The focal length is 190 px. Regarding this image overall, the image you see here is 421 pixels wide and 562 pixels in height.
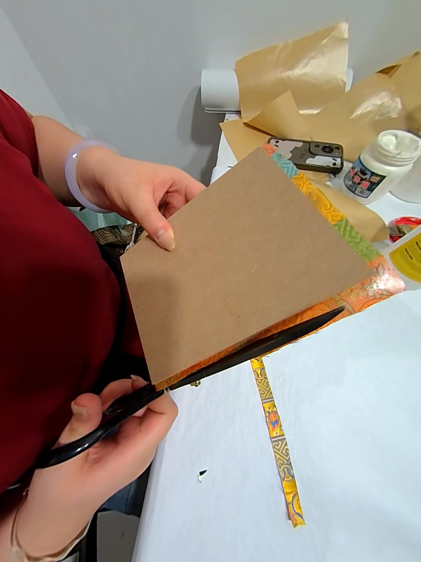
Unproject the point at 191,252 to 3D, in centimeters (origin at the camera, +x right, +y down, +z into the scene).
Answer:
(-1.6, -2.4, 15.8)

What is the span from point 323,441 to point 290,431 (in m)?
0.037

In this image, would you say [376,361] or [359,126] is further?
[359,126]

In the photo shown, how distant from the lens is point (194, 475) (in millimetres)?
207

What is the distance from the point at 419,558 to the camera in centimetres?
17.9

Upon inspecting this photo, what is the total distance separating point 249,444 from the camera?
21.7 cm

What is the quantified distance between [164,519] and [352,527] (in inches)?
7.47

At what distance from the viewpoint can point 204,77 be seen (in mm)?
476

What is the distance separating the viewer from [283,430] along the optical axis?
0.220 meters

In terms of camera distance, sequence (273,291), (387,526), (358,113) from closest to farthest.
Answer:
(273,291), (387,526), (358,113)

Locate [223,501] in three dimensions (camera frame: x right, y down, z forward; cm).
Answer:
(1.4, 23.3, 20.0)

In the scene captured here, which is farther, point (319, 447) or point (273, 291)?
point (319, 447)

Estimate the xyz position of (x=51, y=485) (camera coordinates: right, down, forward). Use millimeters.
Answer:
(-112, 143, 133)

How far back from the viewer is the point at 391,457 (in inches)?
8.28

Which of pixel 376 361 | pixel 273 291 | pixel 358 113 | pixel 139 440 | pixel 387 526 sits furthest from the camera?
pixel 358 113

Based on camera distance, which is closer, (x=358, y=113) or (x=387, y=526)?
(x=387, y=526)

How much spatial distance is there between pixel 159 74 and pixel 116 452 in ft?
2.489

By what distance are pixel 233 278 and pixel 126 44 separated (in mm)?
673

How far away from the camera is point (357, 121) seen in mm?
433

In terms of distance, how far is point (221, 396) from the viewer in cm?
23.9

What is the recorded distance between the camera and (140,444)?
155mm

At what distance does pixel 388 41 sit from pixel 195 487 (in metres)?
0.850

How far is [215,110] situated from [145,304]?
22.83 inches
